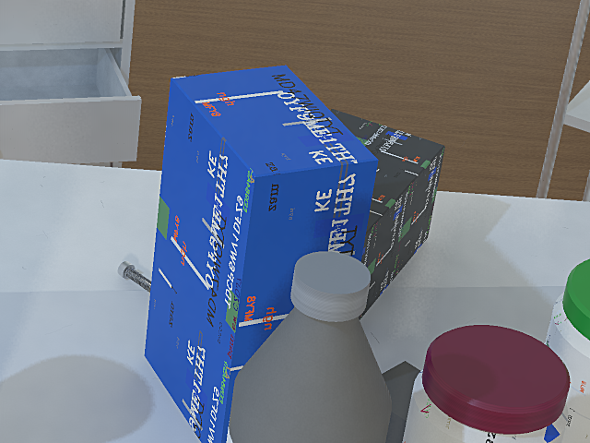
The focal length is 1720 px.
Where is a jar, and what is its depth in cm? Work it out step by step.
Location: (489, 389)
Opposite edges: (414, 383), (569, 383)
Span in the image = 569 − 414 = 155 px
Physical span ≈ 6.9 cm
Depth = focal length × physical span / span in the image = 1720 × 6.9 / 155 = 76.6 cm
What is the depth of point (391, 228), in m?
0.995
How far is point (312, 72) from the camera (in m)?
3.268
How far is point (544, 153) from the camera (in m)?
3.104
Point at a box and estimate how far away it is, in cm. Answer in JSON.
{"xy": [243, 225], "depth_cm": 79.9}
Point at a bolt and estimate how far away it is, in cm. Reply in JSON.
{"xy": [134, 275], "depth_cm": 99.6}
